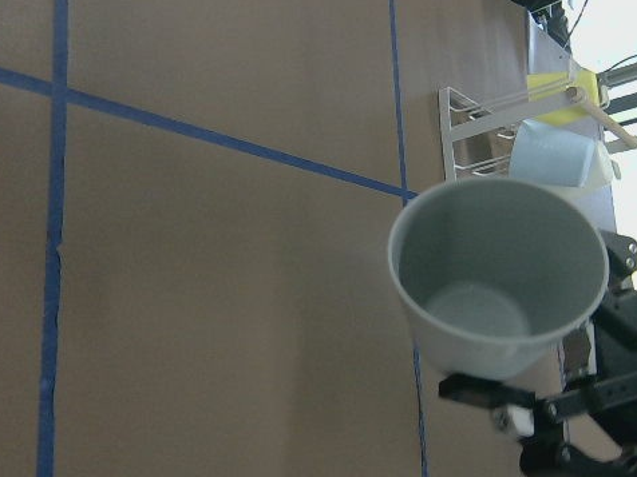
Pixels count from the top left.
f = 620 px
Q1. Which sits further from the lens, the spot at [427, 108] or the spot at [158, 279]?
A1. spot at [427, 108]

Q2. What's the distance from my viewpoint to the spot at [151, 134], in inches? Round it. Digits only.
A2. 18

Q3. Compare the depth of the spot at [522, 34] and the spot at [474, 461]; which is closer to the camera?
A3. spot at [474, 461]

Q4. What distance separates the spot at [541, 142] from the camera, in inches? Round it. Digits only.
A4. 27

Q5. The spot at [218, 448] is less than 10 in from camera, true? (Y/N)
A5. N

